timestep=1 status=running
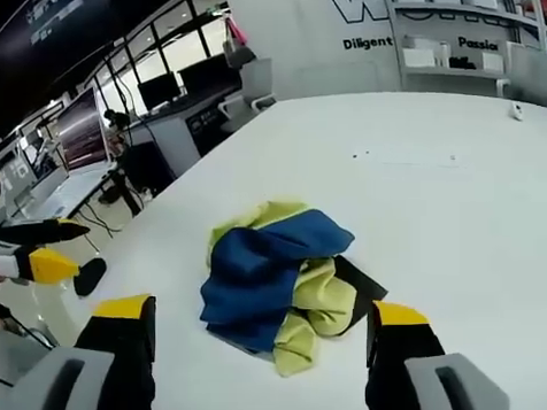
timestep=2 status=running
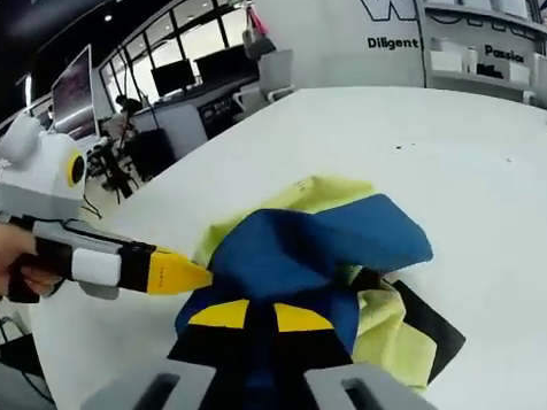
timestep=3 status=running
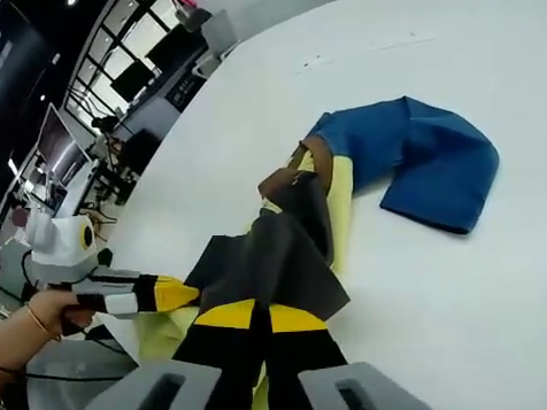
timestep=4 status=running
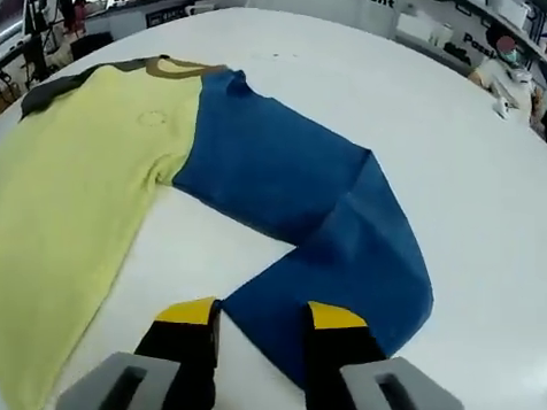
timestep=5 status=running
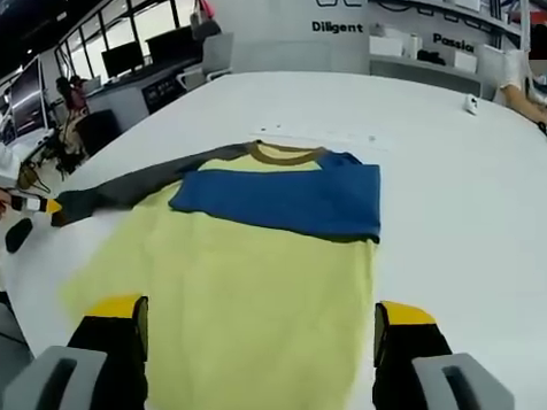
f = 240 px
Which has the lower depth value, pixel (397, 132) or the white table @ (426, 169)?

The white table @ (426, 169).

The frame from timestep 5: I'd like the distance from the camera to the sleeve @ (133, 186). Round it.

~37 cm.

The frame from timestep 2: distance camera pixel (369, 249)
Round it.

~12 cm.

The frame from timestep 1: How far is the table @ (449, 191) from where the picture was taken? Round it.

~35 cm.

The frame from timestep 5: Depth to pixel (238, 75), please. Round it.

~101 cm.

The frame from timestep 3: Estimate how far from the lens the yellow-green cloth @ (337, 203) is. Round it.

~21 cm.

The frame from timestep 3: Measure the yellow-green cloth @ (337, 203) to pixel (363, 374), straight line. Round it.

~17 cm.

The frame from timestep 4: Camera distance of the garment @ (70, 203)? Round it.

~14 cm.

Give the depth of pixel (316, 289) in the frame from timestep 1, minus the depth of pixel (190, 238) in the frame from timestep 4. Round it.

9 cm.

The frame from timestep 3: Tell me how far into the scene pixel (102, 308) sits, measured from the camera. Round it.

~18 cm.

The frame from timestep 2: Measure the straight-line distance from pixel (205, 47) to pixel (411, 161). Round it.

~402 cm.

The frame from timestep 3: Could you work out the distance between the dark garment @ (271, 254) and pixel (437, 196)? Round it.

~15 cm.

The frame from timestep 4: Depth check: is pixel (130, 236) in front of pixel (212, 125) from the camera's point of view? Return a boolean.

True

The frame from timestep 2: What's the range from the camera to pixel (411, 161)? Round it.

~34 cm.

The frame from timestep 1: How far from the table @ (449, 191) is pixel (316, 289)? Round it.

~31 cm.

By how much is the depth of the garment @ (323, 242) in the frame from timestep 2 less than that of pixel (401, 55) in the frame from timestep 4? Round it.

40 cm.

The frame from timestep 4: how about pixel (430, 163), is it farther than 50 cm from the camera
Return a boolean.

False

